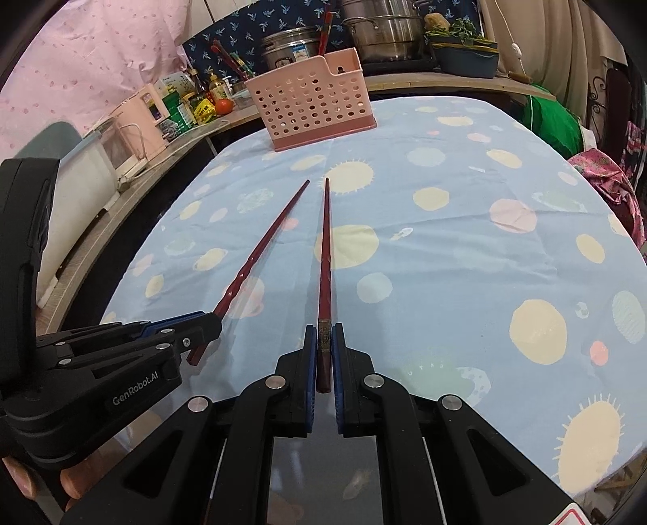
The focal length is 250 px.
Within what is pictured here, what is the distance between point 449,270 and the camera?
15.9 cm

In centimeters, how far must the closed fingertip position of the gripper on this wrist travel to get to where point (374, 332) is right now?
3.5

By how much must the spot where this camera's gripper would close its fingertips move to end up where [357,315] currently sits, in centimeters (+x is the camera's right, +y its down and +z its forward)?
(2.0, -0.8, 3.1)

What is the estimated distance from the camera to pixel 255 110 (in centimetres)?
64.3

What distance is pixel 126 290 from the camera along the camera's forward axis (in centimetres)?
27.4

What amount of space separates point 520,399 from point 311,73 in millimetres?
441

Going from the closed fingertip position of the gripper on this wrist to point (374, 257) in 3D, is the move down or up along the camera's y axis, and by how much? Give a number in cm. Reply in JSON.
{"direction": "up", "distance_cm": 4.7}

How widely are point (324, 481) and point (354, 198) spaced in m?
0.235

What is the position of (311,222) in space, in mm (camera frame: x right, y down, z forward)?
(-13, -46, 237)

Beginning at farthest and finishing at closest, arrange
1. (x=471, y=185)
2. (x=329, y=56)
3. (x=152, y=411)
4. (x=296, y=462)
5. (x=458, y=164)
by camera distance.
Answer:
(x=329, y=56) → (x=458, y=164) → (x=471, y=185) → (x=152, y=411) → (x=296, y=462)

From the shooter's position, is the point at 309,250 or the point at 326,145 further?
the point at 326,145

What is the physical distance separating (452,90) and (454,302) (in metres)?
0.668

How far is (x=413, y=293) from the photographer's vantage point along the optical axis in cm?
15.8

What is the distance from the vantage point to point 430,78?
19.50 inches

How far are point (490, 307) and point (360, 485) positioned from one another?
12.9 cm

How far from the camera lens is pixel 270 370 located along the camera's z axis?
151 mm

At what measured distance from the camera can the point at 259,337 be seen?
17.1cm

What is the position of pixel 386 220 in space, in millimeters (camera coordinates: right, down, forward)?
(52, -44, 208)

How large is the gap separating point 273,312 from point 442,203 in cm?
17.1

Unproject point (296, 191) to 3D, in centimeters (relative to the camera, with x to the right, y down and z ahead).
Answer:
(-3.4, -9.4, 28.4)

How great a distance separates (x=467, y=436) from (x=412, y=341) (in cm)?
9.2

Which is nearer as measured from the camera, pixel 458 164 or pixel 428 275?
pixel 428 275

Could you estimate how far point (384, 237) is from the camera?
0.197 metres

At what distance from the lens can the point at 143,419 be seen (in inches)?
5.66

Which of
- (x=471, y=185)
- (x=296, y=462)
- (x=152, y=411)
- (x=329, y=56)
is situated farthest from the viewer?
(x=329, y=56)

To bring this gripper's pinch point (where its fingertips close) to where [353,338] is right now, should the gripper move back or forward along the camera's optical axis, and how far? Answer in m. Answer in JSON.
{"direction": "forward", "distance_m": 0.022}

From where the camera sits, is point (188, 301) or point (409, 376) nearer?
point (409, 376)
